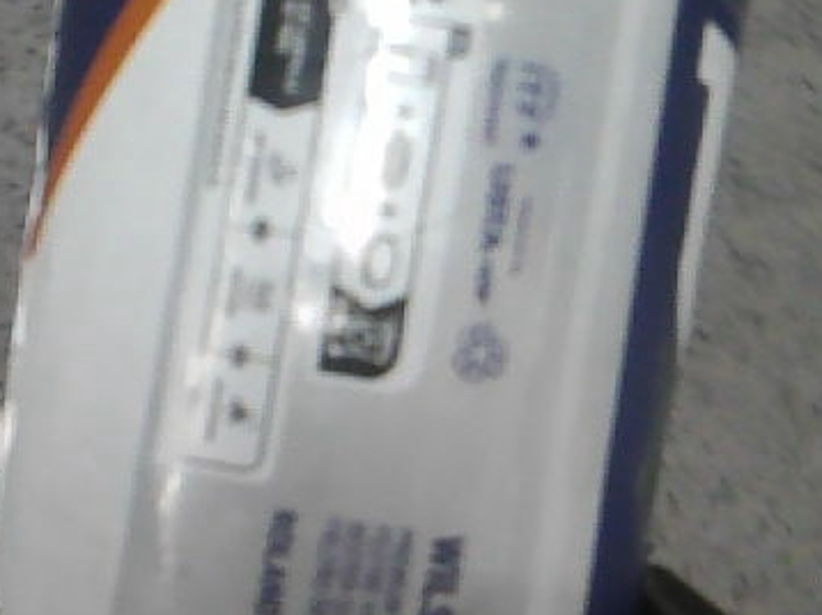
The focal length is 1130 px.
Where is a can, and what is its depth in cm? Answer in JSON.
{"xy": [389, 104], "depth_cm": 8.3}
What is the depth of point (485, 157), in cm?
8.4
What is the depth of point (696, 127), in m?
0.092
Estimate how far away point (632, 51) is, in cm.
8.8
